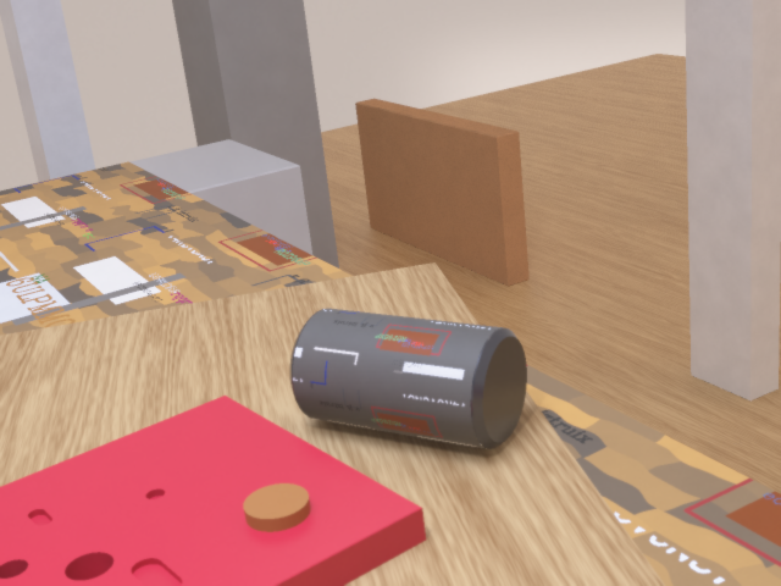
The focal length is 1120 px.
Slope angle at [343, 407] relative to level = 75 deg
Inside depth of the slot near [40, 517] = 4 mm
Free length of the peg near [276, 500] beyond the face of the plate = 7 mm
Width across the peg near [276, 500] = 32 mm
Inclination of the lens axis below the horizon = 21 deg
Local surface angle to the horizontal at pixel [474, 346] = 23 deg
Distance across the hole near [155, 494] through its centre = 10 mm
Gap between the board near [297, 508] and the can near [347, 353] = 19 mm
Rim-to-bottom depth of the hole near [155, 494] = 4 mm
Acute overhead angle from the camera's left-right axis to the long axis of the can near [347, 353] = 29 deg
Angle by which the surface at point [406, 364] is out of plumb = 39 deg
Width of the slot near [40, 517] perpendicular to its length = 9 mm
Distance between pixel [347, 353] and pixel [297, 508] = 115 mm
